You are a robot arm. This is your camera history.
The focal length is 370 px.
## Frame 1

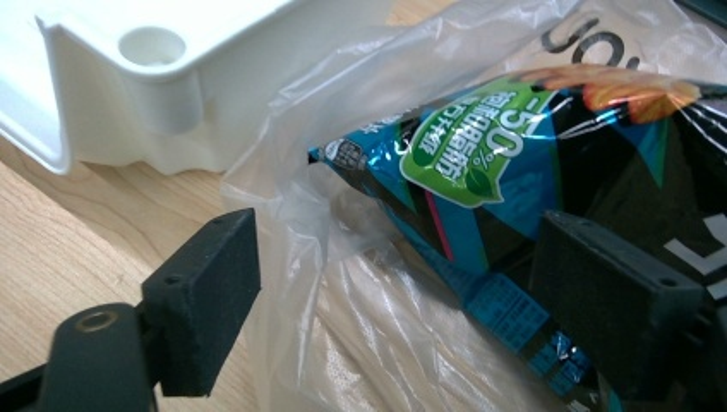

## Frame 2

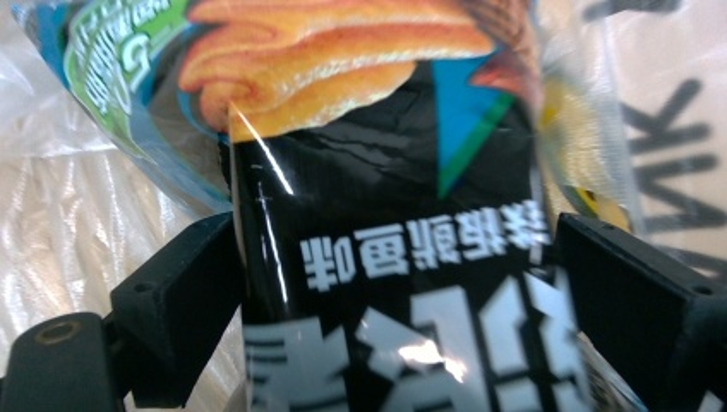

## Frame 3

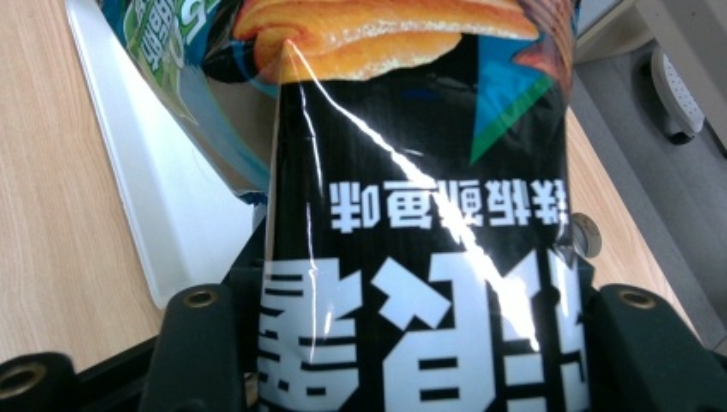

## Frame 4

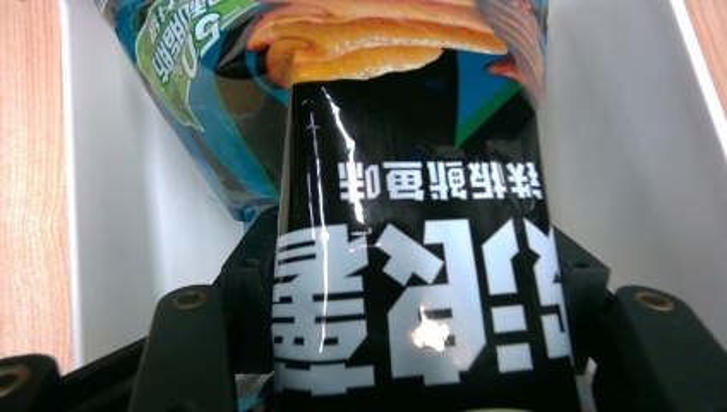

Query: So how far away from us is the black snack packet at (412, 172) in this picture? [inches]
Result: 2.4in.
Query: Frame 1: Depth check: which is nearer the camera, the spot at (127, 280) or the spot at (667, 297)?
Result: The spot at (667, 297).
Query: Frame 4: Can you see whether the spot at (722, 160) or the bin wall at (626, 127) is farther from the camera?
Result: The bin wall at (626, 127).
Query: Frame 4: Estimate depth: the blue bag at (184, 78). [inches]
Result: 3.0in.
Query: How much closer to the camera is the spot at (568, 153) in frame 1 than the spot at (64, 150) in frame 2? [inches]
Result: 0.9in.
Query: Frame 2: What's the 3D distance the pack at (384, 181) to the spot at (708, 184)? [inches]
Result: 5.0in.
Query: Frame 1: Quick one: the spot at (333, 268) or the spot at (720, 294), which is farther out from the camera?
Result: The spot at (333, 268).
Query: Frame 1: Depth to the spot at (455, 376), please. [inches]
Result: 5.8in.
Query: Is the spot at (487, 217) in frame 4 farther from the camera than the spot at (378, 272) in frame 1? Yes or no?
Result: No.
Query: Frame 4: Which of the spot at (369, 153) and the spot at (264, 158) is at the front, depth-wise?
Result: The spot at (369, 153).
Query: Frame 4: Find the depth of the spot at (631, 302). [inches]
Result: 2.6in.
